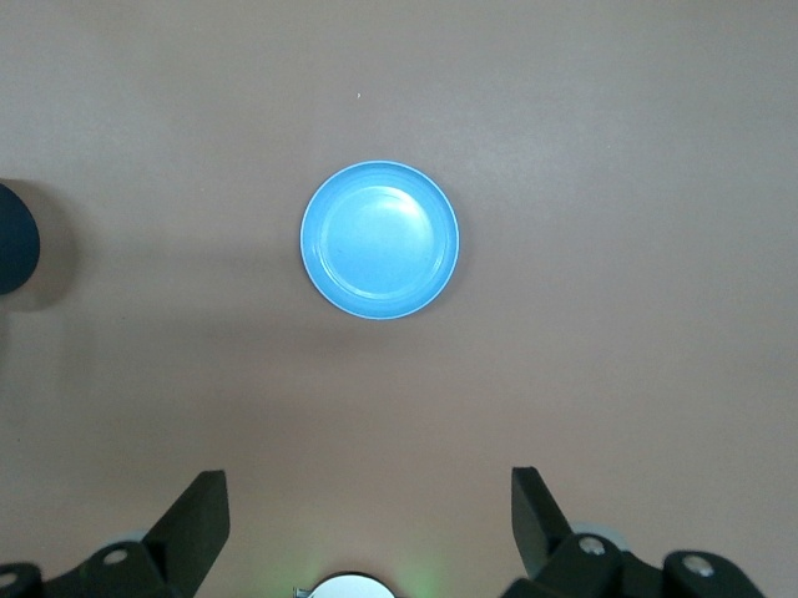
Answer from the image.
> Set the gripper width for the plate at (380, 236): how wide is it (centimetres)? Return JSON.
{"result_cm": 19.5}
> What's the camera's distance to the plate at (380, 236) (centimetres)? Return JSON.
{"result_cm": 60.9}
